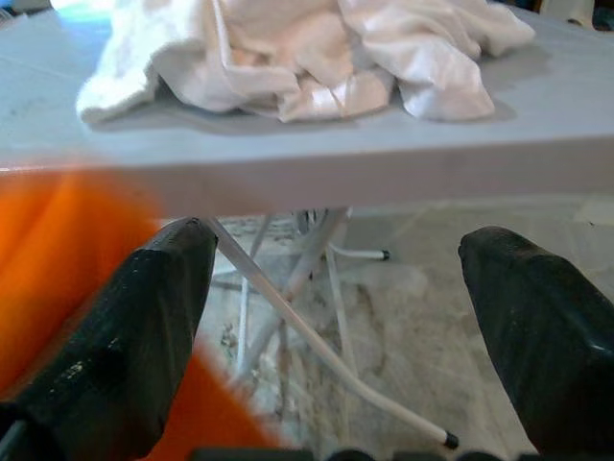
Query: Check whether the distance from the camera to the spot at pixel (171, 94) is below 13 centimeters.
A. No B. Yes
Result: A. No
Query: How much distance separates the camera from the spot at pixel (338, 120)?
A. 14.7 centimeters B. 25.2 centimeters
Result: B. 25.2 centimeters
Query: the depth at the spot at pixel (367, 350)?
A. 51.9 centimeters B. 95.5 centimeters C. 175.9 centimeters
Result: B. 95.5 centimeters
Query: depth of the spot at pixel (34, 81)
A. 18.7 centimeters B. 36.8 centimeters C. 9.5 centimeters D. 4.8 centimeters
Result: B. 36.8 centimeters
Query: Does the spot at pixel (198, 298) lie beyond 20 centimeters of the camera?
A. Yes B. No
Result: B. No
